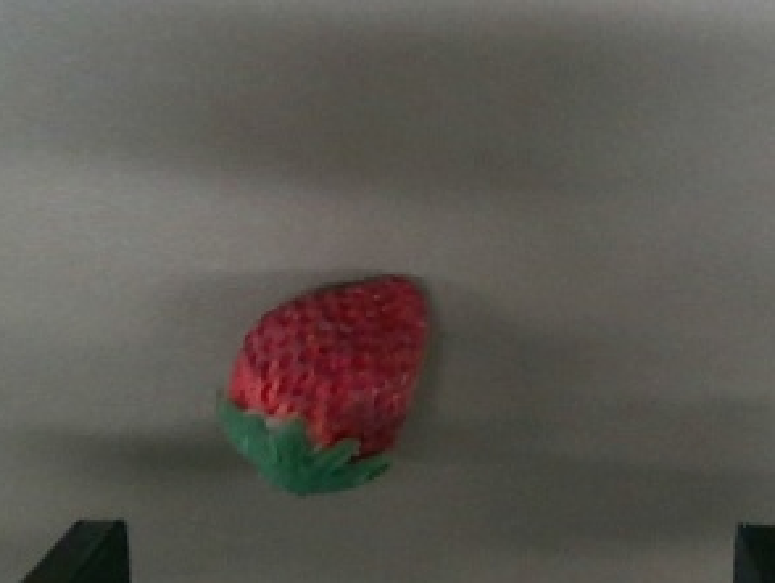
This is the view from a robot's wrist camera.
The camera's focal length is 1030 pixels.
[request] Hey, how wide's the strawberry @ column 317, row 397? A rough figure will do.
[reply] To fit around the strawberry @ column 317, row 397, the fingers should spread 3cm.
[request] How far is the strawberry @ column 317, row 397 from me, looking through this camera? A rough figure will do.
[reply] Relative to the camera, the strawberry @ column 317, row 397 sits at a depth of 17cm.
